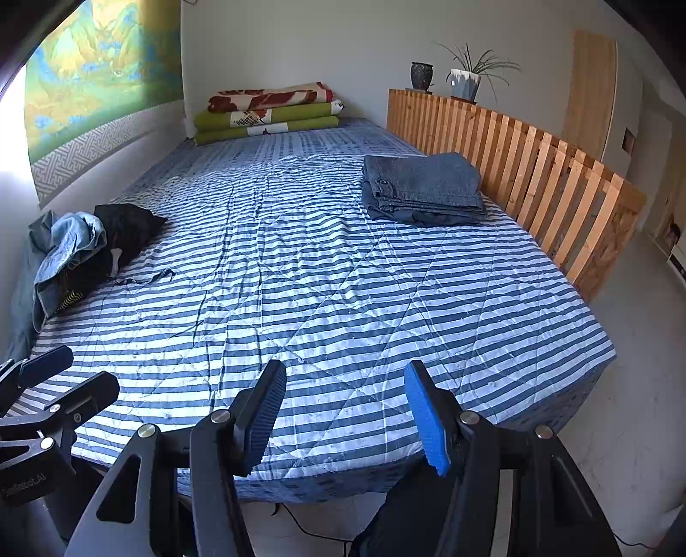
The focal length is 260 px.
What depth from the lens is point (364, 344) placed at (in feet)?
1.065

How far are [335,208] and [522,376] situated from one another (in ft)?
1.574

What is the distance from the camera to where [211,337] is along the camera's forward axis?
1.073 ft

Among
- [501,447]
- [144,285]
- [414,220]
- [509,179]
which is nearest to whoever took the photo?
[501,447]

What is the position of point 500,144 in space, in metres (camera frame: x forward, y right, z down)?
(0.576, 0.459, -0.444)

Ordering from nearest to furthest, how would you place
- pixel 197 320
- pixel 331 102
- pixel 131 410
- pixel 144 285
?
1. pixel 131 410
2. pixel 197 320
3. pixel 144 285
4. pixel 331 102

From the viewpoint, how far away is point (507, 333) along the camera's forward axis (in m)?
0.332

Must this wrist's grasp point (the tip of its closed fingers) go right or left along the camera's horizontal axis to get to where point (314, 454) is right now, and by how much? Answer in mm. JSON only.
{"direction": "left", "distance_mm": 29}

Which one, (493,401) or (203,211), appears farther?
(203,211)

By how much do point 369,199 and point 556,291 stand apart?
44.4 centimetres

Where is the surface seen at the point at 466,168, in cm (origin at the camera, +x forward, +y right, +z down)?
(54.0, 30.1, -31.3)

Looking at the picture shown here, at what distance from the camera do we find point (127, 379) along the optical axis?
0.879 ft

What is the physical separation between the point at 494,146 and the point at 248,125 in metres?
1.299

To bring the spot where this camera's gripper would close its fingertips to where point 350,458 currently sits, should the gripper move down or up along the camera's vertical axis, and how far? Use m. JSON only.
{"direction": "down", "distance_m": 0.120}

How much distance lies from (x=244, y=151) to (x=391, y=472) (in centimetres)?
126.4

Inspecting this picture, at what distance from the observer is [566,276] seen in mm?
449

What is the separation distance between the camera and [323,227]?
50.9 cm

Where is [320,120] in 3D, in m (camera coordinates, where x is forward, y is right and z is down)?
(1.294, -0.132, -1.028)

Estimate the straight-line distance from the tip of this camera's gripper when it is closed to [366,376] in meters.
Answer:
0.176

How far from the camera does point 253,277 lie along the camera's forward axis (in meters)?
0.411

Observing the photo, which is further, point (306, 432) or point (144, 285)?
point (144, 285)

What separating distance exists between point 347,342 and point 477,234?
0.393 metres

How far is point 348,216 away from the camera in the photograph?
0.535m

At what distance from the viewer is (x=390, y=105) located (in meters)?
1.256

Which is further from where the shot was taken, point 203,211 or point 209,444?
point 203,211

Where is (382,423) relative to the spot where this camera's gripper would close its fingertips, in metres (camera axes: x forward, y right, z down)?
(0.123, 0.039, 0.096)

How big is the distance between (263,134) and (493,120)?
1.240 m
